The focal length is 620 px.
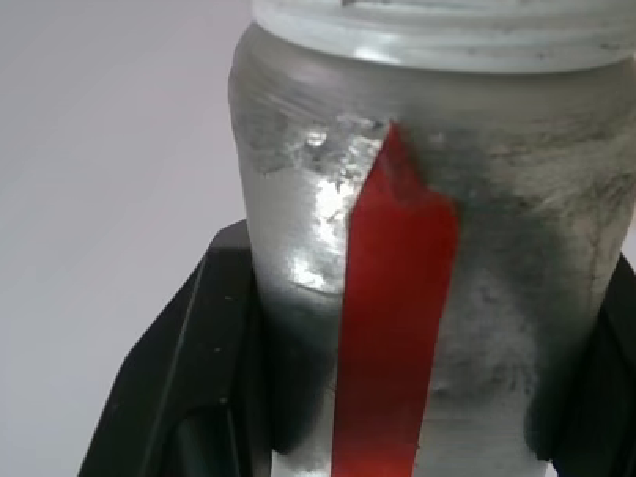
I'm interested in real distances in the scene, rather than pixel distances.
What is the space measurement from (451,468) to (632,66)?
0.157ft

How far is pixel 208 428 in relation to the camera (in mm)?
61

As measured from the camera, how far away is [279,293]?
67mm

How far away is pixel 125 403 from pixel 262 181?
2.6cm

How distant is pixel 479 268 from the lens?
5.7 cm

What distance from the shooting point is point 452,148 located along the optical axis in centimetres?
5.2

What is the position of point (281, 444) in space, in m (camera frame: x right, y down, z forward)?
(-0.005, 0.026, 0.081)

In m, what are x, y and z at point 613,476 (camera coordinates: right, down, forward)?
(0.032, 0.026, 0.068)

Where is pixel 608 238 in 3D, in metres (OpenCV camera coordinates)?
(0.029, 0.000, 0.061)

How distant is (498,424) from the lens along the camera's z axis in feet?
0.23

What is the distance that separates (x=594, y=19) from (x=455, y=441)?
0.05 m

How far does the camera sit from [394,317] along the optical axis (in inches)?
2.33

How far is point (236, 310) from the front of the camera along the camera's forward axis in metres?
0.07

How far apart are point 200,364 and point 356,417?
0.057 feet

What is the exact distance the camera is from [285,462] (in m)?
0.08

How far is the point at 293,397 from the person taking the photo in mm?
74

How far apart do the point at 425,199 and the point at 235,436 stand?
31 millimetres
